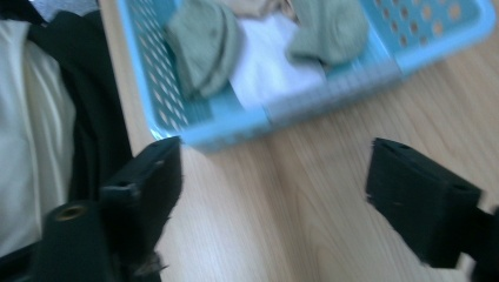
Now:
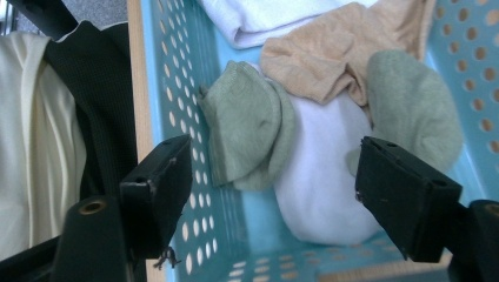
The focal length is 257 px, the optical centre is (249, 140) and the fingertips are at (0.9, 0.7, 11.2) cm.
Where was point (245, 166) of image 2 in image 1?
[204, 69]
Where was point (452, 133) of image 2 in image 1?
[357, 16]
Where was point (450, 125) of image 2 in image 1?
[354, 10]
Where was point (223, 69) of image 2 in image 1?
[178, 5]
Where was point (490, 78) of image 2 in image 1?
out of view
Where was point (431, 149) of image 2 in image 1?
[343, 31]
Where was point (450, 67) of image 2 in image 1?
out of view
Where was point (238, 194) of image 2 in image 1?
[205, 103]
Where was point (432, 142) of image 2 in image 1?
[344, 26]
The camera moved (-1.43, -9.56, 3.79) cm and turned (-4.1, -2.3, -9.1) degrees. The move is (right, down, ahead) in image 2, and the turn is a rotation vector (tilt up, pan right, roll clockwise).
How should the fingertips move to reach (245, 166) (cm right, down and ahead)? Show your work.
Match in image 1: (204, 69)
Lens distortion: small
With the camera's turn undone = (204, 69) rotated by (4.1, 2.3, 9.1) degrees = (227, 44)
Shift in y = 44 − 166 = -122 px
Pixels from centre = 44 − 140 = -96 px
Depth = (focal length × move down − pixels from centre × move ahead) / shift = (257 × (-9.56) − (-96) × 3.79) / (-122) = (-2456.92 − (-363.84)) / (-122) = -2093.08 / (-122) = 17.2 cm
Right of the camera = (x − centre x) × depth / focal length = (245 − 249) × 17.2 / 257 = -0.3 cm
Down from the camera = (y − centre y) × depth / focal length = (166 − 140) × 17.2 / 257 = 1.7 cm
Offset = (right, down, depth) − fingertips = (-0.3, 1.7, 17.2) − (0.9, 0.7, 11.2) = (-1.2, 1.0, 6.0) cm
Between the fingers? no
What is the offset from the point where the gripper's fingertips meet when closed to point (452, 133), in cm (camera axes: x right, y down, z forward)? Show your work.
Match in image 1: (357, 16)
Lens distortion: small
With the camera's turn undone = (357, 16) rotated by (4.1, 2.3, 9.1) degrees = (394, 11)
Shift in y = 11 − 133 = -122 px
Pixels from centre = 11 − 140 = -129 px
Depth = (focal length × move down − pixels from centre × move ahead) / shift = (257 × (-9.56) − (-129) × 3.79) / (-122) = (-2456.92 − (-488.91)) / (-122) = -1968.01 / (-122) = 16.1 cm
Right of the camera ≈ 12.9 cm
Down from the camera ≈ -0.5 cm
Offset = (right, down, depth) − fingertips = (12.9, -0.5, 16.1) − (0.9, 0.7, 11.2) = (12.0, -1.2, 4.9) cm
Between the fingers? no
